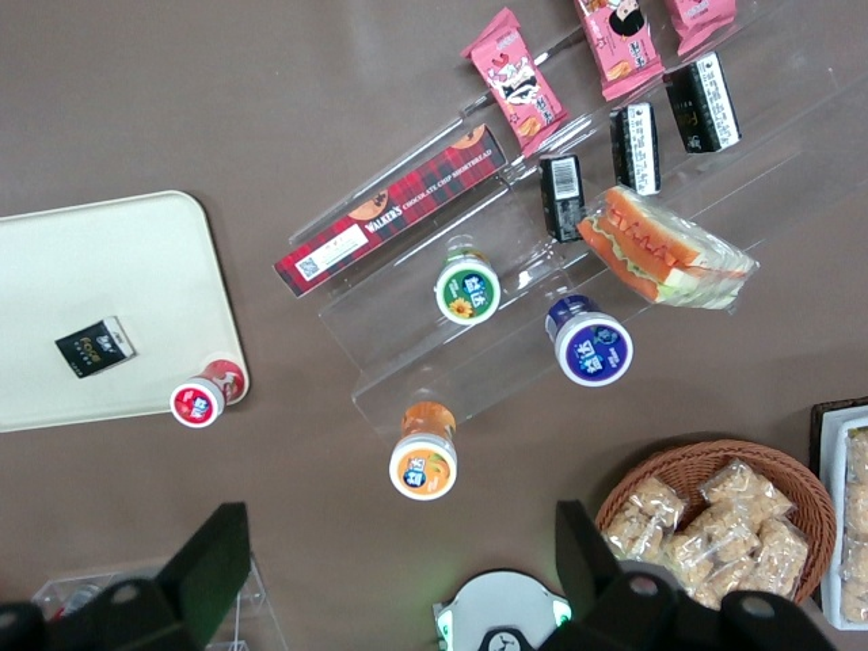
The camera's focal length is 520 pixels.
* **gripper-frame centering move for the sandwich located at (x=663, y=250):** 0.16 meters right, 0.08 meters up.
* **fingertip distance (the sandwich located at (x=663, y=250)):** 0.28 meters.
